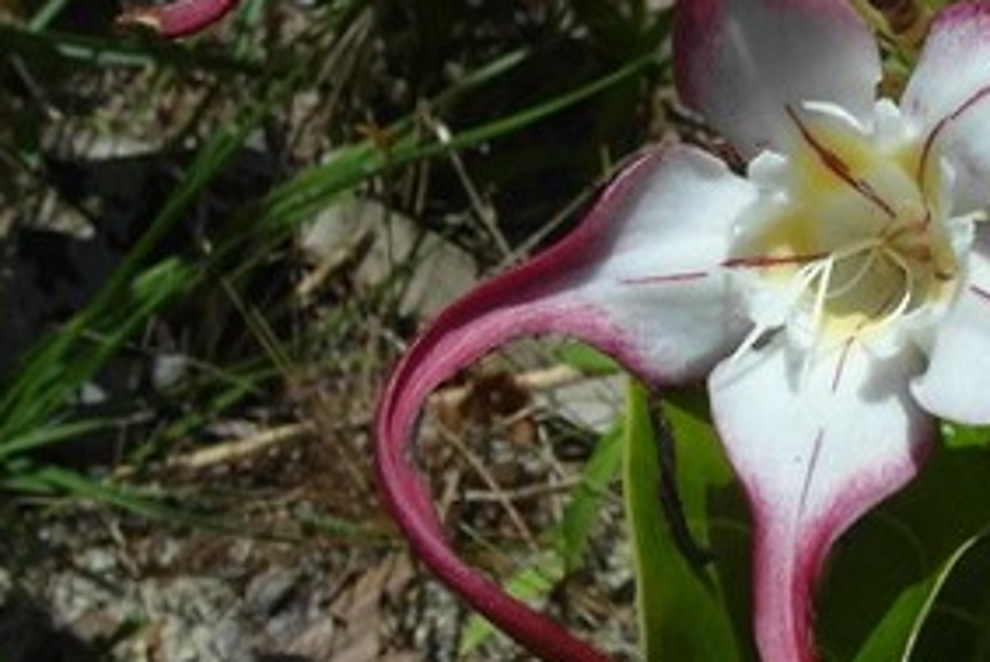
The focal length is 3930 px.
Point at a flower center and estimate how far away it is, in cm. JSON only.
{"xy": [848, 232], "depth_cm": 42.5}
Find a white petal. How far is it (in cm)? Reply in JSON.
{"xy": [806, 513], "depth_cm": 38.8}
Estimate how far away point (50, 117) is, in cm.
60.2
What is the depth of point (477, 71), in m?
0.598
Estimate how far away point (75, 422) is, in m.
0.571
